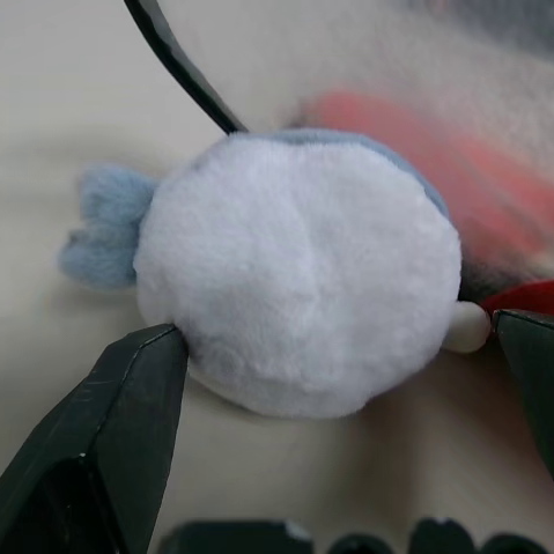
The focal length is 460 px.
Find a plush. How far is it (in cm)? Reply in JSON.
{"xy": [298, 250], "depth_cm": 9.2}
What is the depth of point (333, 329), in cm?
9.3
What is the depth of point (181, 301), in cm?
9.3
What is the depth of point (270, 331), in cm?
9.0
